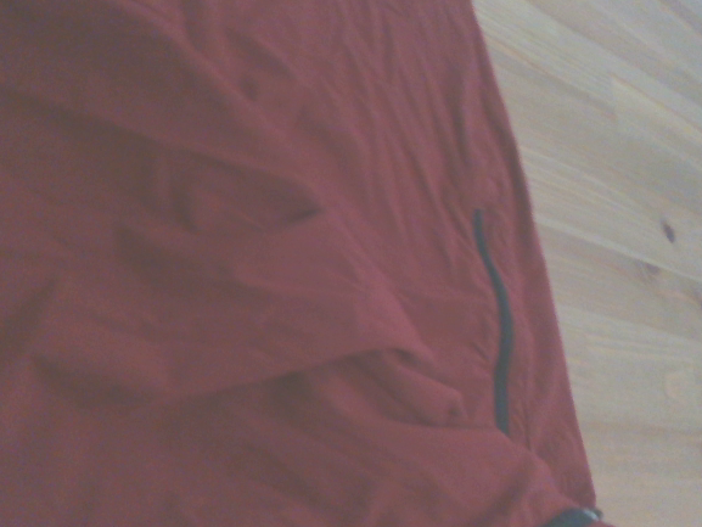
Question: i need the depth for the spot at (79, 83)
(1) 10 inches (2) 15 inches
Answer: (1)

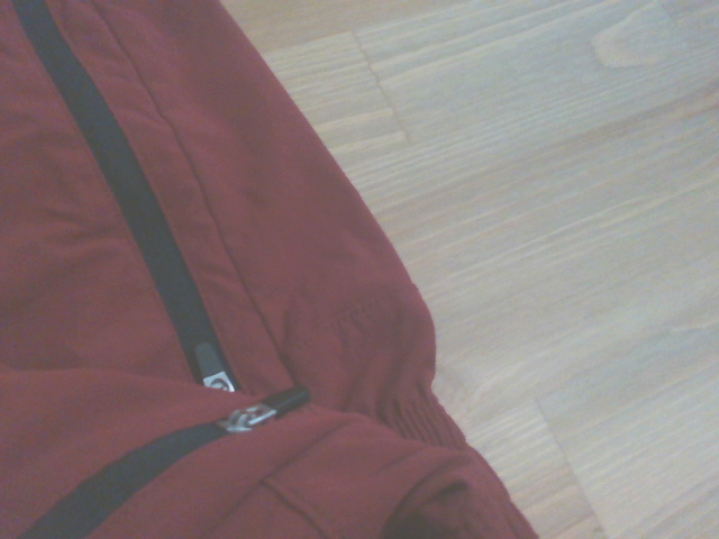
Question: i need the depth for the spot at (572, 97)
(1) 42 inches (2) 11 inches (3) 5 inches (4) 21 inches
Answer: (2)

